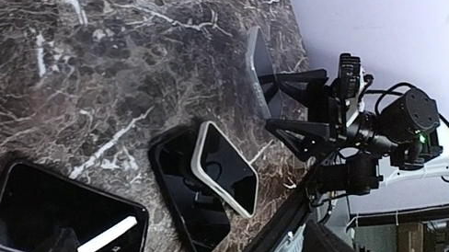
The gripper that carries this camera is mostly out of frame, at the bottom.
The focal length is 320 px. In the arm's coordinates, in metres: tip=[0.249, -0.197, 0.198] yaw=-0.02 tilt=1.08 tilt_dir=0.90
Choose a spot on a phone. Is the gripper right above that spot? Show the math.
Phone: at (37, 202)
Where the gripper would land: (16, 207)
Gap right in the image ≈ 0.018 m
Gap up in the image ≈ 0.005 m
Image right, in the arm's axes = (cos(yaw), sin(yaw)) = (cos(-0.02), sin(-0.02)) = (1.000, -0.020)
Image up, in the arm's axes = (-sin(yaw), cos(yaw)) = (0.020, 1.000)
Move = gap right * image right + gap up * image up = 0.018 * (1.000, -0.020) + 0.005 * (0.020, 1.000) = (0.018, 0.005) m
Goal = tip + move = (0.249, -0.197) + (0.018, 0.005) = (0.267, -0.192) m
Distance to move = sqrt(0.018^2 + 0.005^2) = 0.019 m
Lined up (within 0.02 m)? 0.019 < 0.02, so yes
